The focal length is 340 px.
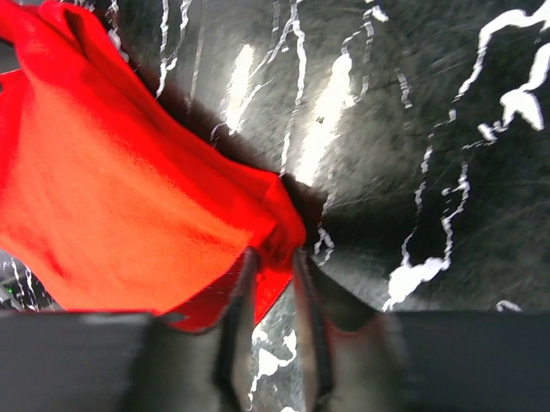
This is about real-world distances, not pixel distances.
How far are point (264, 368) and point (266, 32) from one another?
18.1 centimetres

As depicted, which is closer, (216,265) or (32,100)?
(216,265)

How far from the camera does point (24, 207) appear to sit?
0.859 ft

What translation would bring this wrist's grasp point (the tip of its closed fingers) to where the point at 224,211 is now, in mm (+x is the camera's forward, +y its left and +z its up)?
(1, 22, 19)

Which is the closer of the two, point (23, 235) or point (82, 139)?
point (82, 139)

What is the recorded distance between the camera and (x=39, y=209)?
252 millimetres

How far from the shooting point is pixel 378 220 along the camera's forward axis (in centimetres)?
13.2

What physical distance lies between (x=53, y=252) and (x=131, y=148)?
0.159 m

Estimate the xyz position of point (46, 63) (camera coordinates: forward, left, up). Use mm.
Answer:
(171, 119, 76)

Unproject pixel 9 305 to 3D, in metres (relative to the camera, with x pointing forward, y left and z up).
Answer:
(0.481, 0.389, -0.138)

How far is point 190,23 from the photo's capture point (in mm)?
149

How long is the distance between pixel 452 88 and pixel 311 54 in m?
0.051

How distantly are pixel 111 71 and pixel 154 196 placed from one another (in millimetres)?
70

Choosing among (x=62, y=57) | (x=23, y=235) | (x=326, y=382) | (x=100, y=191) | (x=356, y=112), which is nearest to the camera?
(x=326, y=382)

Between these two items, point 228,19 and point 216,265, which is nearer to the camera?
point 228,19

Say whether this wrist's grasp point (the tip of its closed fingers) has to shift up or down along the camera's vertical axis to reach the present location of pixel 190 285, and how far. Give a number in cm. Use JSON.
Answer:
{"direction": "down", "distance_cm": 2.4}

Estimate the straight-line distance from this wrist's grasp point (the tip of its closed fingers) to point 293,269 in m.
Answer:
0.011

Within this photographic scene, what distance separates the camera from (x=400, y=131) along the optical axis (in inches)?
4.58

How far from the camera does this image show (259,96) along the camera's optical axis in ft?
0.466

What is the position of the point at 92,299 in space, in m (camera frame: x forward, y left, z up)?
(0.250, 0.140, -0.067)

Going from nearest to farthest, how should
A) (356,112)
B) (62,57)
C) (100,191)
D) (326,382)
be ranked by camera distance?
(326,382)
(356,112)
(62,57)
(100,191)

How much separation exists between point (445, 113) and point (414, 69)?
0.057 feet

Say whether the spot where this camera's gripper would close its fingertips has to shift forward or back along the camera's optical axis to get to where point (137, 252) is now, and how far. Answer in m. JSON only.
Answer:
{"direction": "forward", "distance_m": 0.057}

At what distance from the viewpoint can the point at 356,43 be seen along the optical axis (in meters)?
0.115

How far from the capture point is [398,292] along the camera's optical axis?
5.40 inches

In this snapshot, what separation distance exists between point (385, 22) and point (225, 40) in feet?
0.222

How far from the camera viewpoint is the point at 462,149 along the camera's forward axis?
108mm
